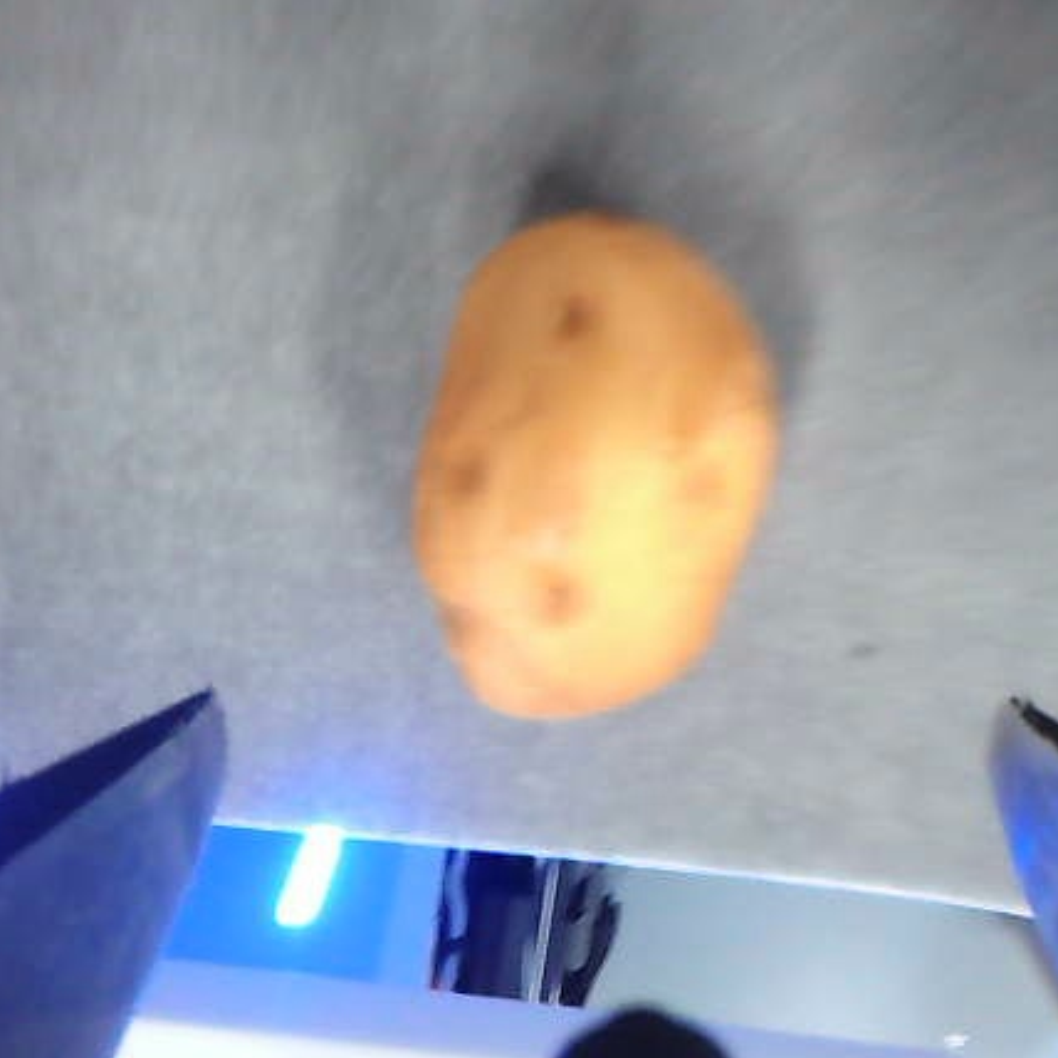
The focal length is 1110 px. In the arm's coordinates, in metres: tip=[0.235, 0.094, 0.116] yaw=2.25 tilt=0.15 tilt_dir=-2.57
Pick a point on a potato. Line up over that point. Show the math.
Potato: pixel (594, 473)
Where the gripper would land: (620, 573)
Error right in the picture: about -0.005 m
Error up in the picture: about 0.018 m
Picture right, in the arm's axes = (cos(yaw), sin(yaw)) = (cos(2.25), sin(2.25)) = (-0.628, 0.778)
Picture up, in the arm's axes = (-sin(yaw), cos(yaw)) = (-0.778, -0.628)
Move = error right * picture right + error up * picture up = -0.005 * (-0.628, 0.778) + 0.018 * (-0.778, -0.628) = (-0.011, -0.015) m
Goal = tip + move = (0.235, 0.094) + (-0.011, -0.015) = (0.224, 0.079) m
Distance to move = sqrt((-0.011)^2 + (-0.015)^2) = 0.019 m
Lined up before moving (within 0.02 m)? 0.019 < 0.02, so yes
